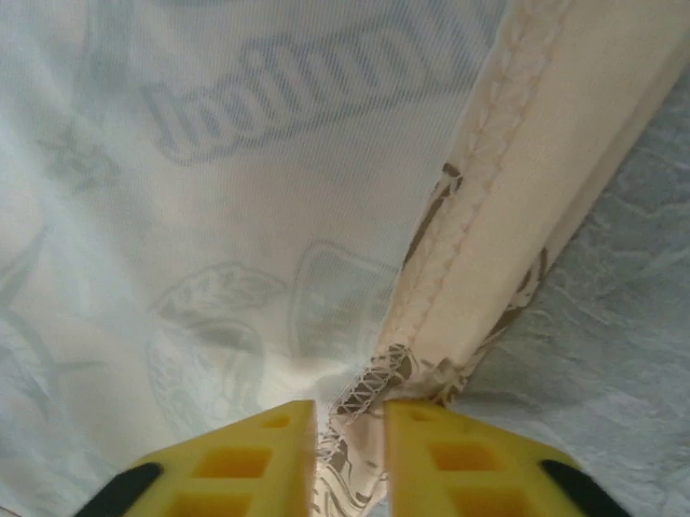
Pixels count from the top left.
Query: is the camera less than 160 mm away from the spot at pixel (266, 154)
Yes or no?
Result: yes
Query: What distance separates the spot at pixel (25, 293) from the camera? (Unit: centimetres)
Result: Roughly 13.1 cm from the viewpoint.
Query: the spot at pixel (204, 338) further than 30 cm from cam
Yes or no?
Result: no
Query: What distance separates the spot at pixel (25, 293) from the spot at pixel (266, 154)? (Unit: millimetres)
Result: Around 104 mm, point to point.
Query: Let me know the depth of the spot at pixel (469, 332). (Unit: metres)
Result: 0.082 m from the camera.
